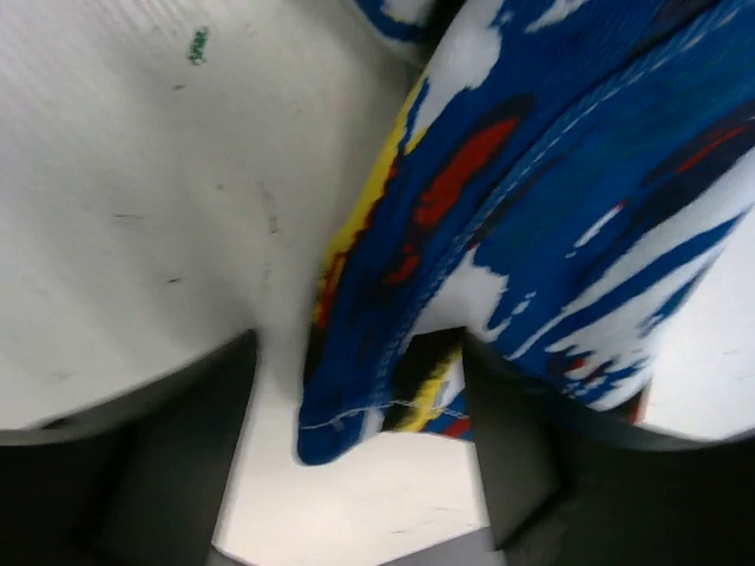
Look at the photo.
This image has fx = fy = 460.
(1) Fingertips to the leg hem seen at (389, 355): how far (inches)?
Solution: 0.5 inches
